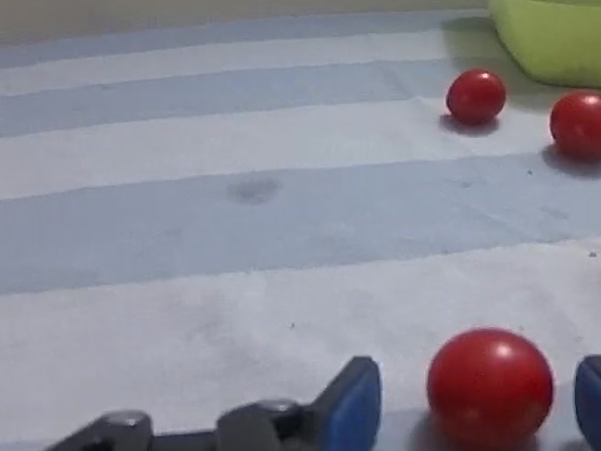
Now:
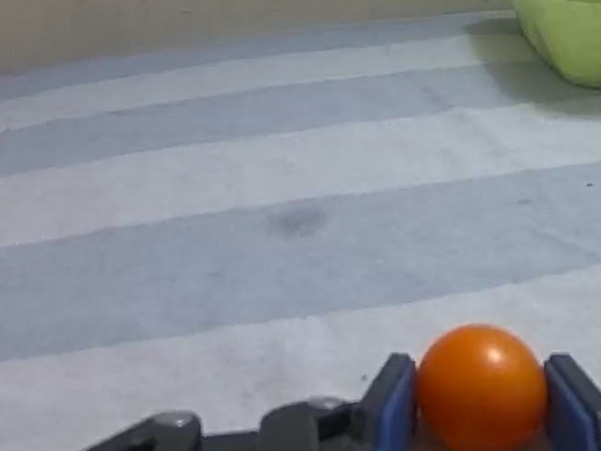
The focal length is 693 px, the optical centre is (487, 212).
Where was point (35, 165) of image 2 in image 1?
[24, 129]
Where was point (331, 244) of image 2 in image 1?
[281, 211]
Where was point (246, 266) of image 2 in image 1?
[202, 226]
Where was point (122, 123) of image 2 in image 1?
[107, 95]
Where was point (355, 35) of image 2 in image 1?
[335, 25]
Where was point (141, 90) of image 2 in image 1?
[128, 66]
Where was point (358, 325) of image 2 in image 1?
[294, 282]
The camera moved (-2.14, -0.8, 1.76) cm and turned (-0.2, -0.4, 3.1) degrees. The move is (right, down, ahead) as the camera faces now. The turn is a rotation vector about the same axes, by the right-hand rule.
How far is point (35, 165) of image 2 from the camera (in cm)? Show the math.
In image 1: (24, 129)
Lens distortion: too large to triangulate
Depth: about 27.1 cm
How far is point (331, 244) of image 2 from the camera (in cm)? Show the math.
In image 1: (281, 211)
Lens distortion: too large to triangulate
Depth: about 22.8 cm
